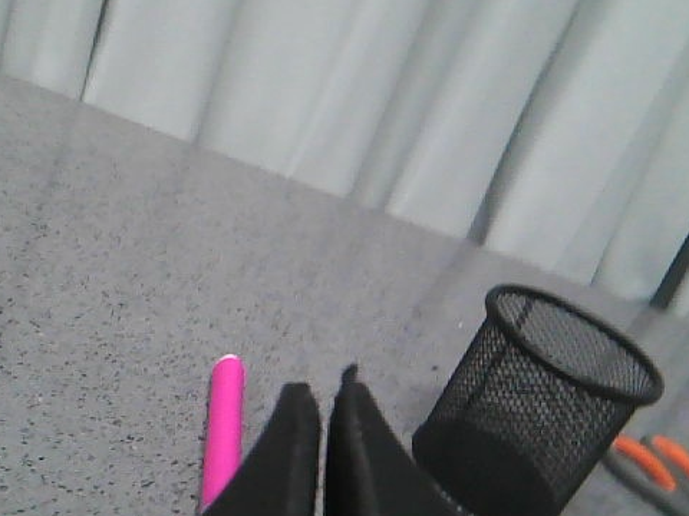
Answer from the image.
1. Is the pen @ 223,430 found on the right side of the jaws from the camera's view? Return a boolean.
False
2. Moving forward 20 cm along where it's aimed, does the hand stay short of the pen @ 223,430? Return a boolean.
False
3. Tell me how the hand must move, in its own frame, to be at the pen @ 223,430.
4.3 cm left; 11.8 cm down; 16.3 cm forward
